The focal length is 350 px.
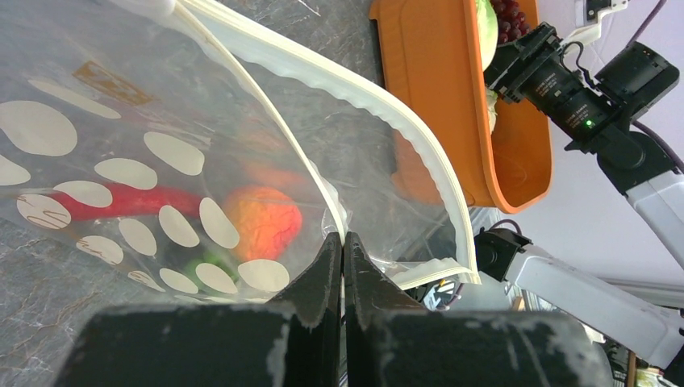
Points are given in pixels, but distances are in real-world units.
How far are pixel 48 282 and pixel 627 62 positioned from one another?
23.59 inches

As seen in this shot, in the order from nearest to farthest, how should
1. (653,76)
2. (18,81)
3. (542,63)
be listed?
1. (18,81)
2. (653,76)
3. (542,63)

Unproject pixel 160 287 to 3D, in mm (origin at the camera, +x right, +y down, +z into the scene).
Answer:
(-162, 80, 299)

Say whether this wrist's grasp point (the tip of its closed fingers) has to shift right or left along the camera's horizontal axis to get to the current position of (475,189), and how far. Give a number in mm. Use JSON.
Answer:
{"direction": "right", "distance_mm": 164}

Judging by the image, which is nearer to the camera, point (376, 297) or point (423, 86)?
point (376, 297)

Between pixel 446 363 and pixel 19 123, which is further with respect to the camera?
pixel 19 123

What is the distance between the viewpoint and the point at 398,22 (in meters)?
0.489

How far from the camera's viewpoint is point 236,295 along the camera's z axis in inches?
11.71

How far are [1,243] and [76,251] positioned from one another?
4.1cm

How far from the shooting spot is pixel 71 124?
0.256 metres

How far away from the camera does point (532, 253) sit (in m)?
0.496

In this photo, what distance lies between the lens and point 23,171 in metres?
0.241

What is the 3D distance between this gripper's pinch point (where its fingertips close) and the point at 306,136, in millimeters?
292

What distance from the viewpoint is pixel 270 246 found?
271 mm

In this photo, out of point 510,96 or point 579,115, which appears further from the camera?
point 510,96

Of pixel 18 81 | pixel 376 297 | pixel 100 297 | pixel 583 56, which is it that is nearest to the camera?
pixel 376 297

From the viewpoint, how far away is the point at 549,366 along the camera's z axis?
3.0cm

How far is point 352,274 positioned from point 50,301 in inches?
10.76

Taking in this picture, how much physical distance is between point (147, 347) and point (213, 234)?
0.906 feet

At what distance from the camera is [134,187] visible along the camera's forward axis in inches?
10.94

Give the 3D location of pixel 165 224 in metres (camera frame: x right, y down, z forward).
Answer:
(-0.153, 0.025, 0.291)

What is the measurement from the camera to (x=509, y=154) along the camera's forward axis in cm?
58.8

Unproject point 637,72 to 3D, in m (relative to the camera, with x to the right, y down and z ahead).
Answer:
(0.328, -0.139, 0.391)

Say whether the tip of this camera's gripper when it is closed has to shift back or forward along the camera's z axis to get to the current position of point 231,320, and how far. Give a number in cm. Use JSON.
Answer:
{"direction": "back", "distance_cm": 11.7}

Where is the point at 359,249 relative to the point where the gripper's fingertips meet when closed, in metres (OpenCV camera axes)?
(0.006, 0.000, -0.031)

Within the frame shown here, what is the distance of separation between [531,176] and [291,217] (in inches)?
17.49

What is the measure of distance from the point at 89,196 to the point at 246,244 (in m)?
0.124
